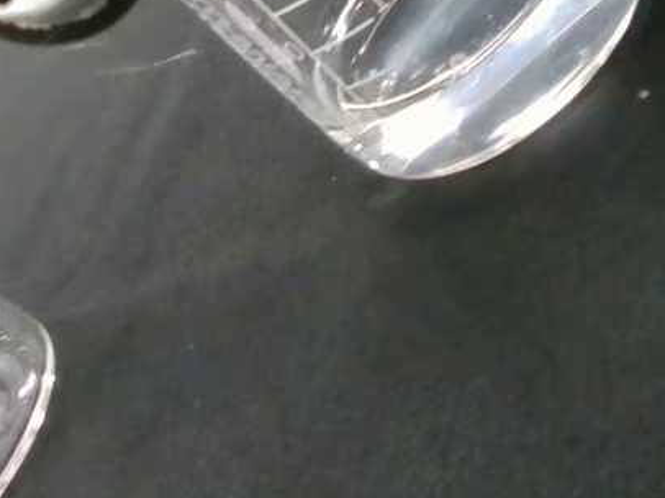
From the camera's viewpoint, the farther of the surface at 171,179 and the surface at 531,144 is the surface at 171,179.
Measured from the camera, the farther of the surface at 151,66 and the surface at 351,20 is the surface at 151,66.
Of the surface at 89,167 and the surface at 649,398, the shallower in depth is the surface at 649,398.
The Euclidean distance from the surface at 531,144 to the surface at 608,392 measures 52 millimeters.
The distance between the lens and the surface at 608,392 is 130 millimeters.
